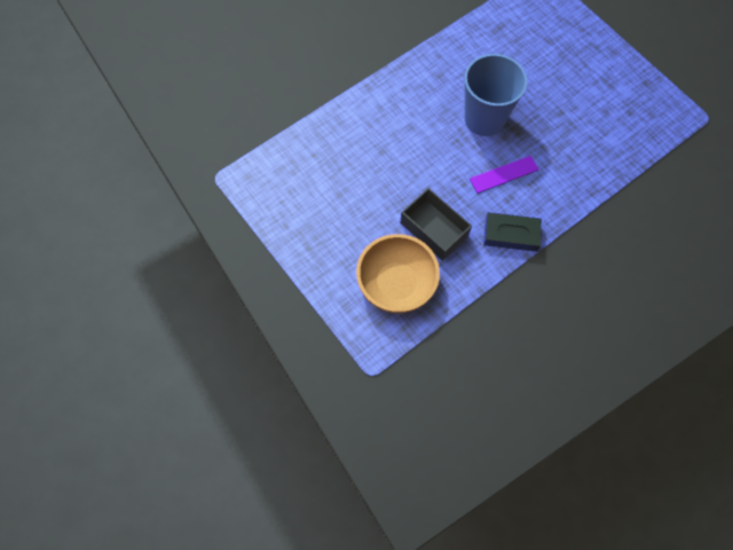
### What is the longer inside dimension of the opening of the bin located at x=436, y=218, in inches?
2.9

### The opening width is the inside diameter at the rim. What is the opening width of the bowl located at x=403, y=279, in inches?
3.7

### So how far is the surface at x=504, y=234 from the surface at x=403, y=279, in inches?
5.7

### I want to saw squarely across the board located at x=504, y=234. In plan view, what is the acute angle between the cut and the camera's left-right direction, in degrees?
84

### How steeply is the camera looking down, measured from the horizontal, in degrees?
69

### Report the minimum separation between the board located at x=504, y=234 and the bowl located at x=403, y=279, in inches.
3.0

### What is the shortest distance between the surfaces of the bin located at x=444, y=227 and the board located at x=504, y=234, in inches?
0.8

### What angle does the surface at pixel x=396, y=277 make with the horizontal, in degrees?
0

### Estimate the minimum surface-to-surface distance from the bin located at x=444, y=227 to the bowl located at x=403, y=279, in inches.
0.4

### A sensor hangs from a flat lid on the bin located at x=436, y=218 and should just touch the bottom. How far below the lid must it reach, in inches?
1.2

